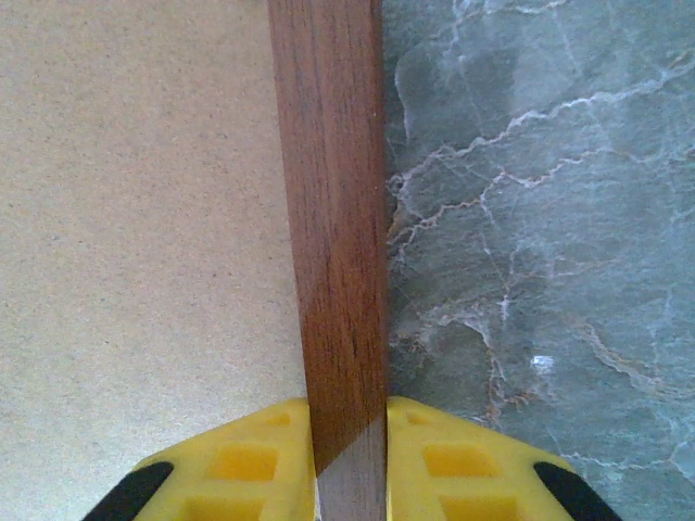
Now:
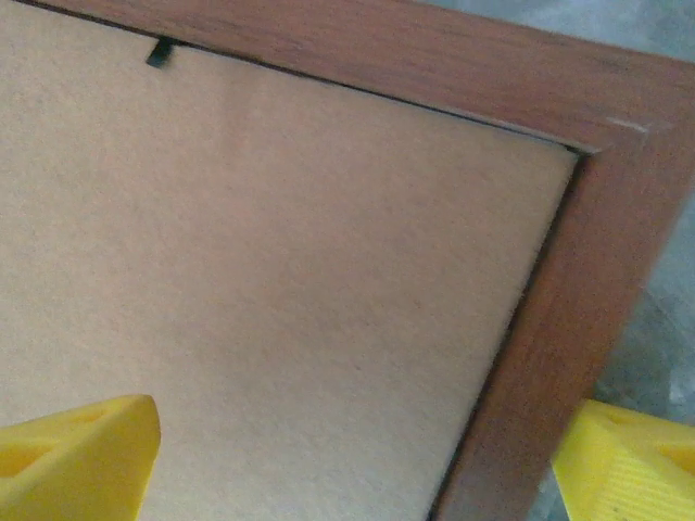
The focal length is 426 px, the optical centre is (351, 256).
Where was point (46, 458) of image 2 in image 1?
on the gripper
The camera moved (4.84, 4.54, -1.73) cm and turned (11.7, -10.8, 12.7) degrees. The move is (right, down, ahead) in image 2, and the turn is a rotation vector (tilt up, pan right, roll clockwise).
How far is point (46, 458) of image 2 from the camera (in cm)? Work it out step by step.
In image 1: it moves with the camera, so can't triangulate
Estimated depth ≈ 6.5 cm
